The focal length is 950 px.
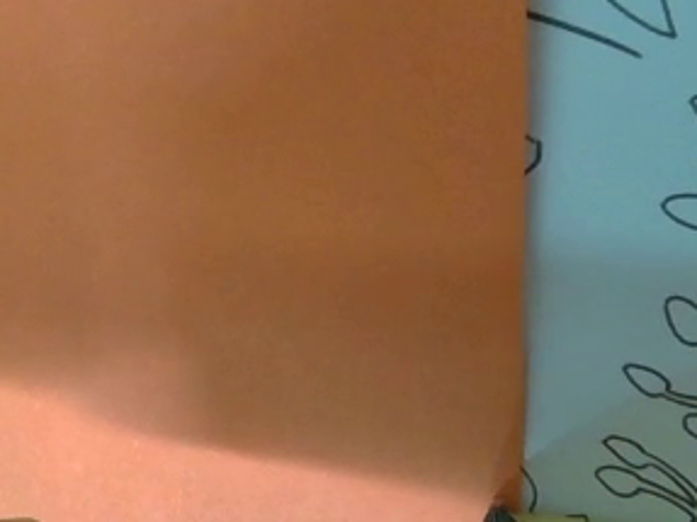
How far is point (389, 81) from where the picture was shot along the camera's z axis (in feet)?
0.264

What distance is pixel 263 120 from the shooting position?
86 mm

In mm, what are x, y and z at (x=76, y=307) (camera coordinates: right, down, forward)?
(-30, 5, 102)

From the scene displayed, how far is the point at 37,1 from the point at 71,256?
0.089 ft

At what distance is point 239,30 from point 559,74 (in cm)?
2.8

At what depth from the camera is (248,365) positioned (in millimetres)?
97

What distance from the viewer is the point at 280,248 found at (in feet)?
0.297

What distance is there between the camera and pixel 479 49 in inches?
3.04

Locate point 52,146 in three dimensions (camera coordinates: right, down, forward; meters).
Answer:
(-0.030, -0.012, 0.095)

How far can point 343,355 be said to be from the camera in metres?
0.093

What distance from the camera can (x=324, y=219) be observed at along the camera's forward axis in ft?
0.288

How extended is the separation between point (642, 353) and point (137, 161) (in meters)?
0.050

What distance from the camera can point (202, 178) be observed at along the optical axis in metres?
0.090

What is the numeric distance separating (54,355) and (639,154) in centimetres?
6.7

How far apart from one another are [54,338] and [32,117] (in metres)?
0.026

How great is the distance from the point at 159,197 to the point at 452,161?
0.030 m

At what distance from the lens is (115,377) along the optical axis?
0.343 feet

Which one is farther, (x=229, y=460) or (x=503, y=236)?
(x=229, y=460)

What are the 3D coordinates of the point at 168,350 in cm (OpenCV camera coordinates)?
(-1.9, 0.9, 10.0)
